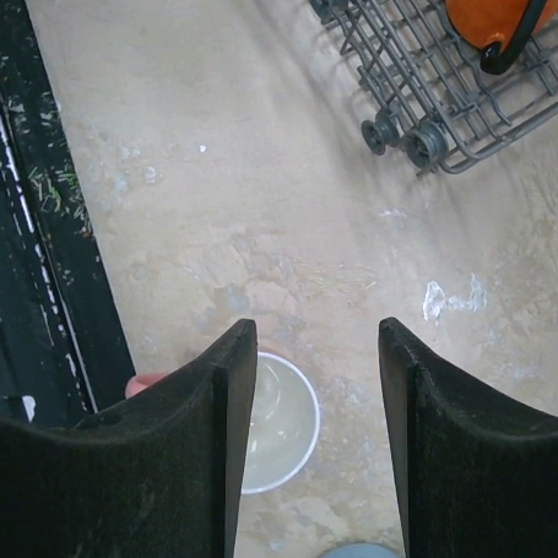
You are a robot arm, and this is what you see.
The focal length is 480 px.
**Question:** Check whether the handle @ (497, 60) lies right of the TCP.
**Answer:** Yes.

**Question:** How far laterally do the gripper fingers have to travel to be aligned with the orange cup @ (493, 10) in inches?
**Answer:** Right by 5.3 inches.

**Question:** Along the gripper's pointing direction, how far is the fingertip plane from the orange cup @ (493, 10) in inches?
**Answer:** ~12.1 inches.

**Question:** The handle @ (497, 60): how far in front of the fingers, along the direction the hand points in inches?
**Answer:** ~11.1 inches.

